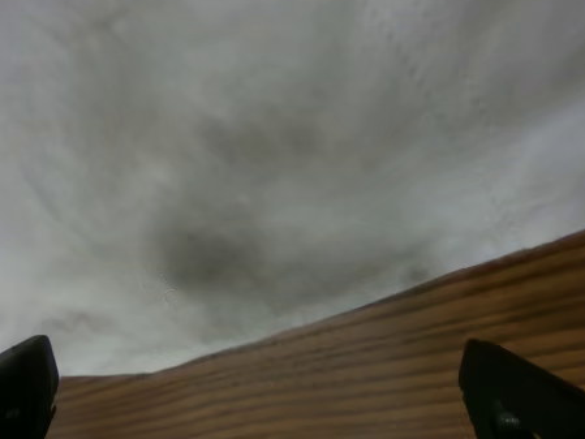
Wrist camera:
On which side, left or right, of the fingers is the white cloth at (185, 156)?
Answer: Left, as far as I can tell.
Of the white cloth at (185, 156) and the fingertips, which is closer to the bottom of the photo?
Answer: The fingertips are nearer the bottom of the photo than the white cloth at (185, 156).
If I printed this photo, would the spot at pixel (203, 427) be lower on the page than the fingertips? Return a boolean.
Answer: True.
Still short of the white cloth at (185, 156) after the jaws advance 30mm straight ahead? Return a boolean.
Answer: False
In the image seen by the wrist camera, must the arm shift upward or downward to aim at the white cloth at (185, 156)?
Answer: Head up to aim at the white cloth at (185, 156).
